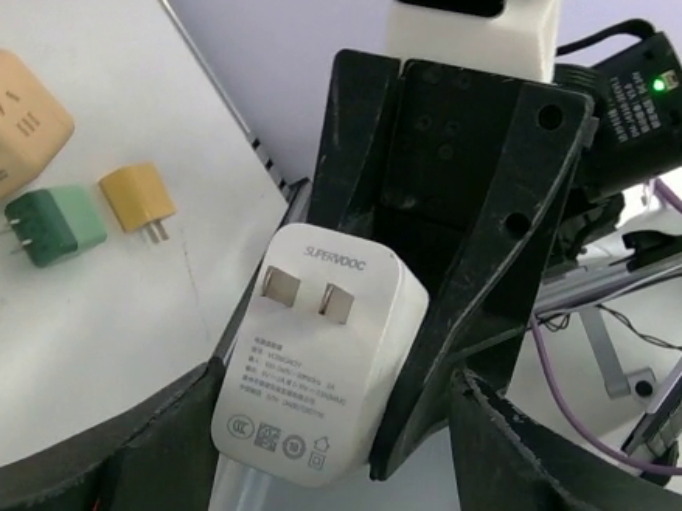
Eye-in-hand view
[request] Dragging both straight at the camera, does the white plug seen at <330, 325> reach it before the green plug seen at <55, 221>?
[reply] yes
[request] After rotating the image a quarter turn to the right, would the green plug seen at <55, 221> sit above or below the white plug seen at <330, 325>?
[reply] above
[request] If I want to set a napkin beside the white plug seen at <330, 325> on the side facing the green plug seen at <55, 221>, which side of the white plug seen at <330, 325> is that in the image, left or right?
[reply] left
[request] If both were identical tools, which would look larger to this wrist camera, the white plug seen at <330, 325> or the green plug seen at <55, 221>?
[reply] the white plug
